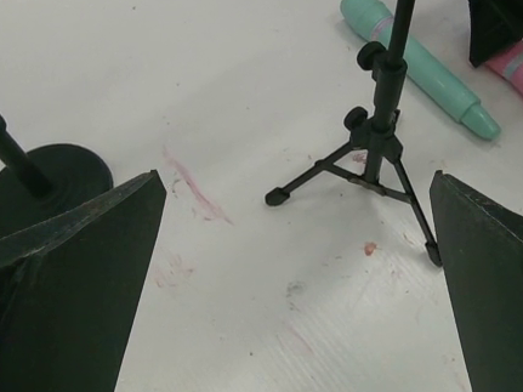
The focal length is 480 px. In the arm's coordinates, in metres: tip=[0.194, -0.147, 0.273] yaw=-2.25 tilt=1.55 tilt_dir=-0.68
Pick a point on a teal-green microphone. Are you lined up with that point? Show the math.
Teal-green microphone: at (365, 13)
Where the gripper would land if it went straight down: (304, 369)
Gap right in the picture: about 0.065 m
Gap up in the picture: about 0.357 m
Picture right, in the arm's axes = (cos(yaw), sin(yaw)) = (cos(-2.25), sin(-2.25)) = (-0.628, -0.778)
Picture up, in the arm's axes = (-sin(yaw), cos(yaw)) = (0.778, -0.628)
Move = gap right * picture right + gap up * picture up = 0.065 * (-0.628, -0.778) + 0.357 * (0.778, -0.628) = (0.237, -0.275) m
New position = tip + move = (0.194, -0.147) + (0.237, -0.275) = (0.431, -0.422) m
Distance to move = sqrt(0.237^2 + (-0.275)^2) = 0.363 m
Lined up (within 0.02 m)? 0.363 >= 0.02, so no
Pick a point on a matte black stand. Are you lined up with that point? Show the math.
Matte black stand: at (44, 183)
Where the gripper would land if it went straight down: (304, 369)
Gap right in the picture: about -0.229 m
Gap up in the picture: about 0.140 m
Picture right, in the arm's axes = (cos(yaw), sin(yaw)) = (cos(-2.25), sin(-2.25)) = (-0.628, -0.778)
Picture up, in the arm's axes = (-sin(yaw), cos(yaw)) = (0.778, -0.628)
Move = gap right * picture right + gap up * picture up = -0.229 * (-0.628, -0.778) + 0.140 * (0.778, -0.628) = (0.253, 0.090) m
New position = tip + move = (0.194, -0.147) + (0.253, 0.090) = (0.447, -0.057) m
Distance to move = sqrt(0.253^2 + 0.090^2) = 0.269 m
Lined up (within 0.02 m)? 0.269 >= 0.02, so no
